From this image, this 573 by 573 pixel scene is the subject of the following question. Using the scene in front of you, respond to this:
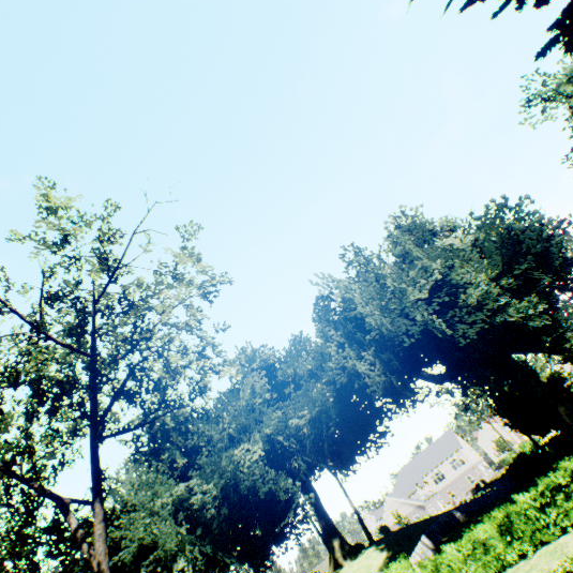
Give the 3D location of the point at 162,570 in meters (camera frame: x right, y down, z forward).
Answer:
(-10.24, 23.45, 26.97)

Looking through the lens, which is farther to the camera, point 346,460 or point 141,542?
point 346,460

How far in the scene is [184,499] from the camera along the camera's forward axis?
1247 inches

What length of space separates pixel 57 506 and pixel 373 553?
3642cm

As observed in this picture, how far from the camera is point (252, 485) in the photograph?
2871 centimetres

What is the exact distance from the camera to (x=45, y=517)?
37428 mm

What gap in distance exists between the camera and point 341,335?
32.6 m

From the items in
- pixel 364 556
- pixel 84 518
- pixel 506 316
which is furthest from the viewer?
pixel 364 556

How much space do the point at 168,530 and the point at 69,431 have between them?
1677 centimetres

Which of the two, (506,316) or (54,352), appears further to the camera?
(506,316)

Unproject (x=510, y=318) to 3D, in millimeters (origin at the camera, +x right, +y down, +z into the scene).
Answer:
(14901, 2220, 22866)

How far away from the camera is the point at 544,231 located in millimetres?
26422

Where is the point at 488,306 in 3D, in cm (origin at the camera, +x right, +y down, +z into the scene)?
(1333, 142, 2264)

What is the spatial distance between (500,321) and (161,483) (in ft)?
111

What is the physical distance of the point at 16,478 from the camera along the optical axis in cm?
1281

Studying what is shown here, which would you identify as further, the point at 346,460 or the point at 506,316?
the point at 346,460

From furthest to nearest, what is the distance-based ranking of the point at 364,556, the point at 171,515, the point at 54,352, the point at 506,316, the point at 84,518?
the point at 364,556 > the point at 171,515 > the point at 506,316 > the point at 84,518 > the point at 54,352

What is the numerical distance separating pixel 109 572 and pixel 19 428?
7989 millimetres

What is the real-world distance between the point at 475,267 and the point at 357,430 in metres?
27.4

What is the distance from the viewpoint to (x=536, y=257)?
2733 centimetres

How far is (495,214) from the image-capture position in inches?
1024

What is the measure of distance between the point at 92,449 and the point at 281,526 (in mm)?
24877

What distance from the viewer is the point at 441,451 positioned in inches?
2826
